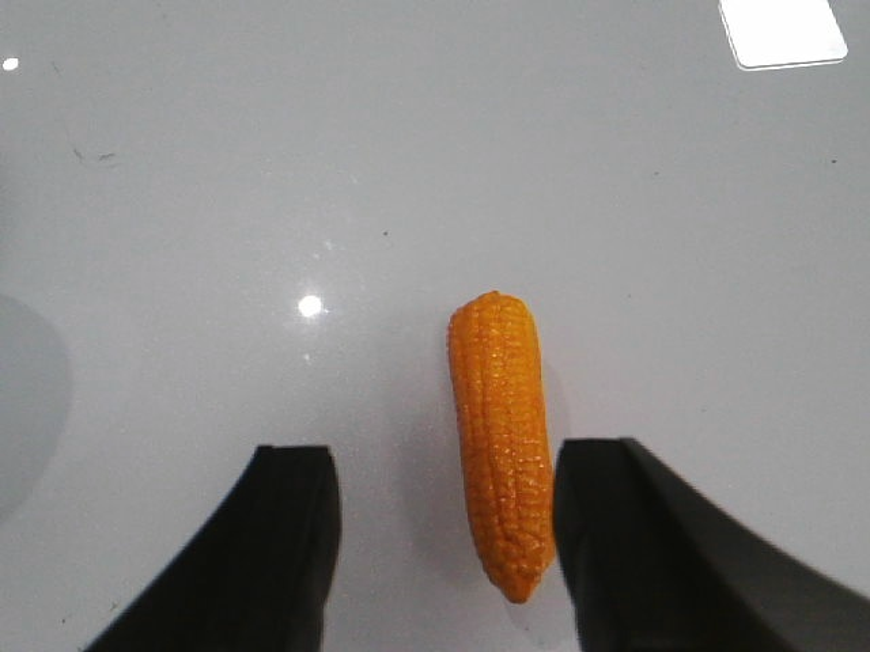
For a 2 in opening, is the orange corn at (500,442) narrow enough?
yes

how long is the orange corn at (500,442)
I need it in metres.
0.136 m

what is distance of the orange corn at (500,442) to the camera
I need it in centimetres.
28.0 cm

